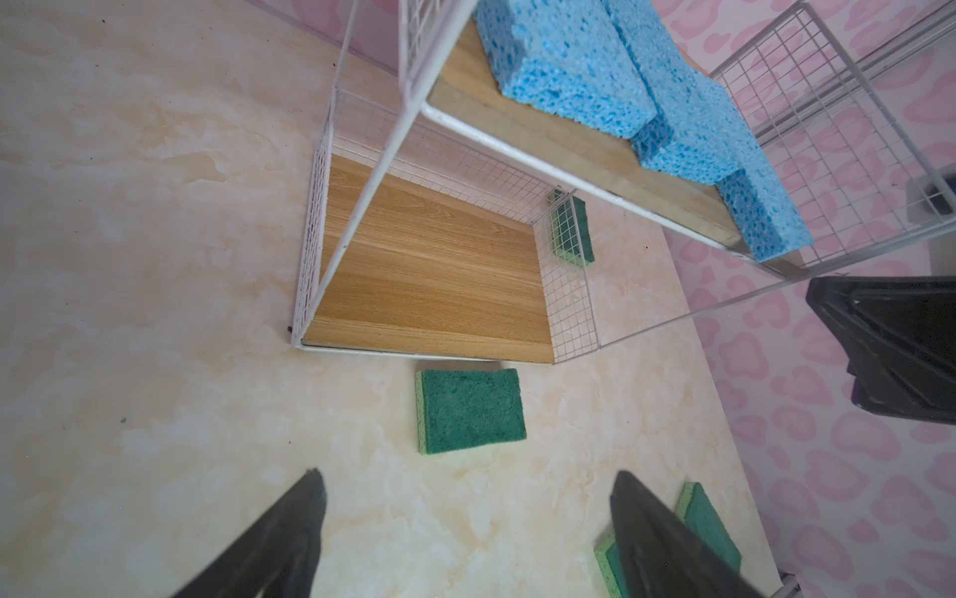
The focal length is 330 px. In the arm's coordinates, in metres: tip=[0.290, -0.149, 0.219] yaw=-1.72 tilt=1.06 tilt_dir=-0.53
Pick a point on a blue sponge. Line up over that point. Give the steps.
Blue sponge: pixel (562, 67)
Going straight down, the gripper lands at: (315, 484)
Gap right in the picture ≈ 0.002 m
Gap up in the picture ≈ 0.113 m
Picture right, in the arm's axes = (cos(yaw), sin(yaw)) = (cos(-1.72), sin(-1.72)) = (-0.149, -0.989)
Picture up, in the arm's axes = (-sin(yaw), cos(yaw)) = (0.989, -0.149)
Move = gap right × picture right + gap up × picture up = 0.002 × (-0.149, -0.989) + 0.113 × (0.989, -0.149) = (0.111, -0.019) m
New position = tip + move = (0.290, -0.149) + (0.111, -0.019) = (0.401, -0.168) m
Distance to move = √(0.111² + (-0.019)²) = 0.113 m
Already lined up (within 0.02 m)? 0.113 ≥ 0.02, so no
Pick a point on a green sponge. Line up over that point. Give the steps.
Green sponge: pixel (469, 403)
Going straight down, the gripper lands at: (315, 484)
Gap right in the picture ≈ 0.125 m
Gap up in the picture ≈ 0.063 m
Picture right, in the arm's axes = (cos(yaw), sin(yaw)) = (cos(-1.72), sin(-1.72)) = (-0.149, -0.989)
Picture up, in the arm's axes = (-sin(yaw), cos(yaw)) = (0.989, -0.149)
Move = gap right × picture right + gap up × picture up = 0.125 × (-0.149, -0.989) + 0.063 × (0.989, -0.149) = (0.044, -0.133) m
New position = tip + move = (0.290, -0.149) + (0.044, -0.133) = (0.334, -0.282) m
Distance to move = √(0.044² + (-0.133)²) = 0.140 m
Already lined up (within 0.02 m)? 0.140 ≥ 0.02, so no
